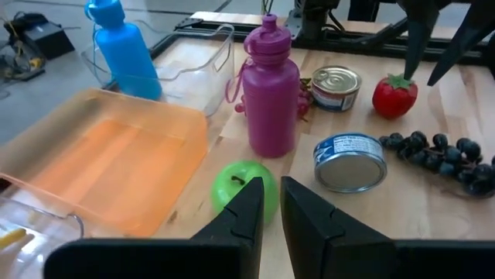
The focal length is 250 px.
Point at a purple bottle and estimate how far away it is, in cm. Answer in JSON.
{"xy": [271, 73], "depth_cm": 29.1}
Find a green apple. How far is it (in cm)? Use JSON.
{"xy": [236, 174], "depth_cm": 28.6}
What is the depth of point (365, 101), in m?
0.466
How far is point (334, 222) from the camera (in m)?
0.066
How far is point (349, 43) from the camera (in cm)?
57.9
